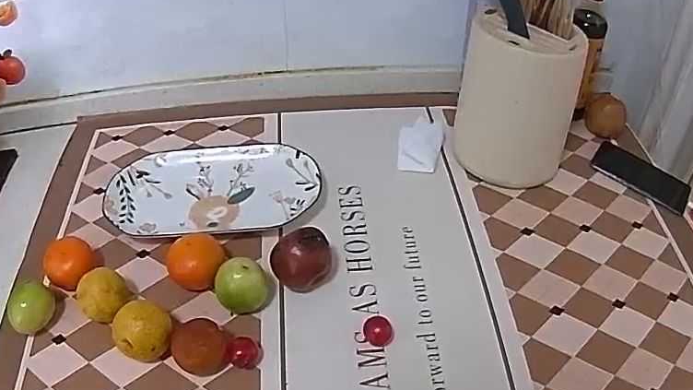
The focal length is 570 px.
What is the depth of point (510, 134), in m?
0.666
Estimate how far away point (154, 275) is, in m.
0.646
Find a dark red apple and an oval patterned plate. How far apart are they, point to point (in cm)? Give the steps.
Dark red apple: at (304, 255), depth ≈ 58.9 cm
Oval patterned plate: at (227, 189), depth ≈ 72.7 cm
Offset across the image ≈ 13.2 cm
Depth offset = 72.7 - 58.9 = 13.8 cm
Distance = sqrt(offset across the image^2 + depth offset^2) = sqrt(13.2^2 + 13.8^2) = 19.1 cm
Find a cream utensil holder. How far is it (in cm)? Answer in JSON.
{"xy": [519, 88], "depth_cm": 61.9}
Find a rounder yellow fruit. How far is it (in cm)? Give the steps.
Location: (140, 326)
Edge pixels: (114, 318), (169, 342)
Apparent size = sqrt((169 - 114)^2 + (342 - 318)^2) = 60 px
Actual size ≈ 6.0 cm
Distance from the camera = focal length * actual size / apparent size = 570 * 6.0 / 60 = 57.0 cm
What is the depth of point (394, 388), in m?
0.540
